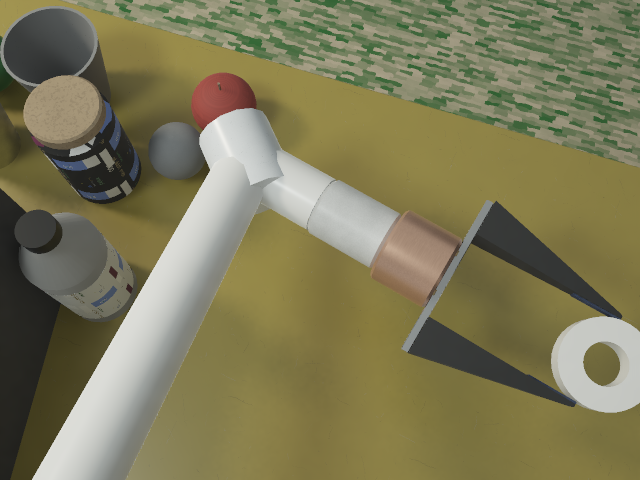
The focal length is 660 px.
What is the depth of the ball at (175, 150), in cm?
63.7
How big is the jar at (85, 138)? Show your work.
Actual size ≈ 13.6 cm
Edges: (40, 84), (130, 192)
Apparent size = √((130 - 40)² + (192 - 84)²) = 141 px
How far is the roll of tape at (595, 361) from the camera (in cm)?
46.1
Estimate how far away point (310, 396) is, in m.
0.60
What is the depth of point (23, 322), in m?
0.56
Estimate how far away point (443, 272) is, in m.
0.47
